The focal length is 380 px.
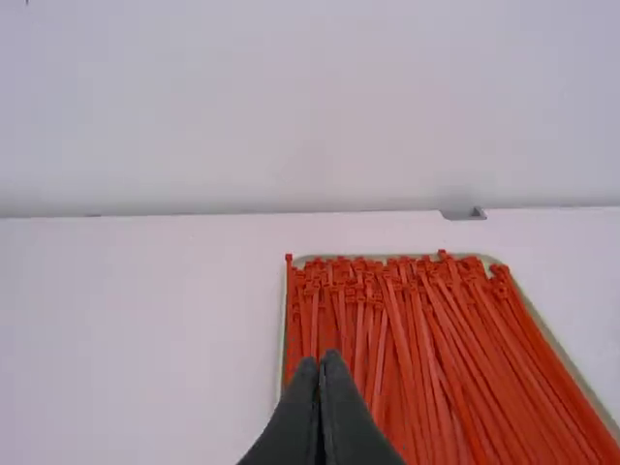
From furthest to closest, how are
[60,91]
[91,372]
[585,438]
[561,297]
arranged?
[60,91] > [561,297] > [91,372] > [585,438]

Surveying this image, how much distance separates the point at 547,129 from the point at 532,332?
33.8 centimetres

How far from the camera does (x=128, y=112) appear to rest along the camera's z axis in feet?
1.660

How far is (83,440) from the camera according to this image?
0.935 feet

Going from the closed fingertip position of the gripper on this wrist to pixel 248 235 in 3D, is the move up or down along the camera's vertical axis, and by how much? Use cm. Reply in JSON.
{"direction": "up", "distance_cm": 3.5}

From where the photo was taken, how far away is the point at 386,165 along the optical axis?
0.568 meters

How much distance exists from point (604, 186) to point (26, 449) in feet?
2.608

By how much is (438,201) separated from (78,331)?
513mm

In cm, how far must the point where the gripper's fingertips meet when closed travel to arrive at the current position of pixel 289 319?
28.7

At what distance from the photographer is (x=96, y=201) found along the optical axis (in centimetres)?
57.3

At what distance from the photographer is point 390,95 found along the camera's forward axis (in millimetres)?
513

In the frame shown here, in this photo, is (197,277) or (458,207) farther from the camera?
(458,207)

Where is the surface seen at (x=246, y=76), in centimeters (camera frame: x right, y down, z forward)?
(-9.3, -20.8, 49.0)

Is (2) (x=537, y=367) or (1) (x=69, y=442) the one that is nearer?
(1) (x=69, y=442)

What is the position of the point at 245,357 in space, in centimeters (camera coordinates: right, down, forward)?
(-6.8, 11.3, 35.0)

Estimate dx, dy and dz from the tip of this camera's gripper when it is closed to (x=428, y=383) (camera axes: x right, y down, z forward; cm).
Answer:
(9.2, 8.9, 22.0)

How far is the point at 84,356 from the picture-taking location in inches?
13.74

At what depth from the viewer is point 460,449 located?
27.3 cm

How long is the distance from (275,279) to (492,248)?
292 mm

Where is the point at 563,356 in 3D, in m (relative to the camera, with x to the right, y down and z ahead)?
(0.230, 0.114, 0.352)

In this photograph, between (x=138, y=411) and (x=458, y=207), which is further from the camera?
(x=458, y=207)

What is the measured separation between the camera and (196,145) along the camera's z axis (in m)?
0.536

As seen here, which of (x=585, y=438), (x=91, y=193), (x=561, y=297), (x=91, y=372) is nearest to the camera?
(x=585, y=438)

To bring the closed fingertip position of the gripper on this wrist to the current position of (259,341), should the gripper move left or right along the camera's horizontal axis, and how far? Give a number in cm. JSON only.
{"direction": "left", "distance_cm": 5.8}

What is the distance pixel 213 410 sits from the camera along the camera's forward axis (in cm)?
30.7

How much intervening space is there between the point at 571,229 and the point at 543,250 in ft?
0.285

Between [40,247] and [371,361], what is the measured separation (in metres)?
0.451
